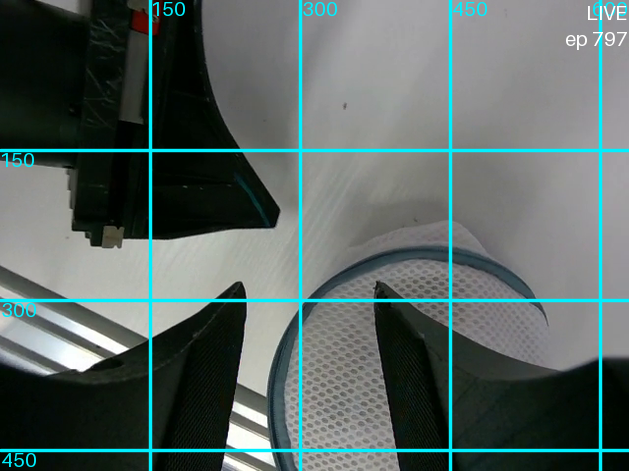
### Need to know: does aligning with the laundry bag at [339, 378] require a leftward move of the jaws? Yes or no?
No.

